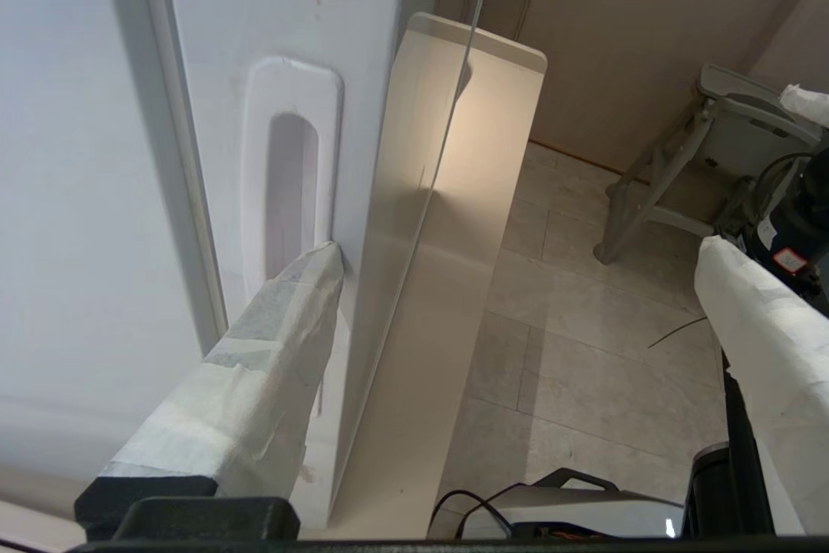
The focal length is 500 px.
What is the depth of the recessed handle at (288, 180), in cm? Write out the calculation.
Actual size ~ 2.4 cm
Opposite edges: (242, 177), (334, 184)
Size in the image = sqrt((334 - 242)**2 + (184 - 177)**2) = 92 px
Depth = focal length * actual size / size in the image = 500 * 2.4 / 92 = 13.0 cm
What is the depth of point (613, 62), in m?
1.728
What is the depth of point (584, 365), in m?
1.473
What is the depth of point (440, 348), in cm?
44.5
